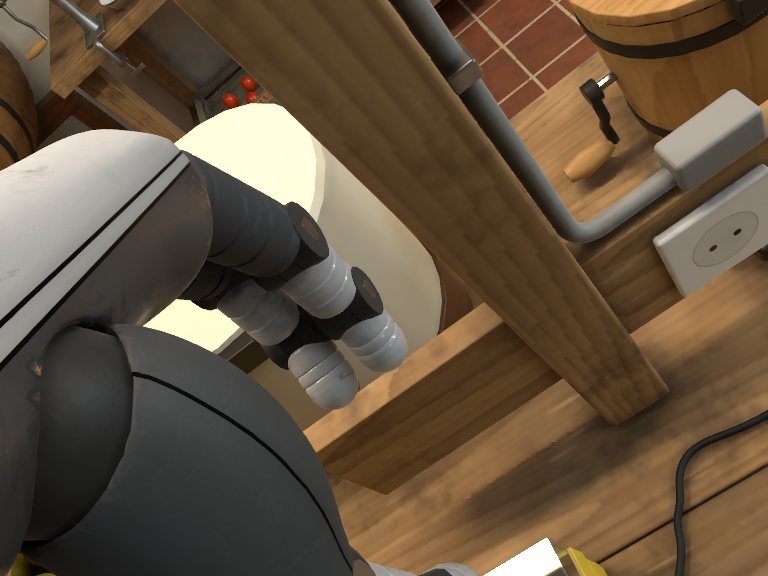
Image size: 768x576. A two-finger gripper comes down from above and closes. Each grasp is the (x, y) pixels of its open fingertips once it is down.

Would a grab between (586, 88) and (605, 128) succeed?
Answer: Yes

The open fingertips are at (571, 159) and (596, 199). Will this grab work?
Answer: Yes

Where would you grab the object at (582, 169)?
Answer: [[578, 120], [614, 88]]

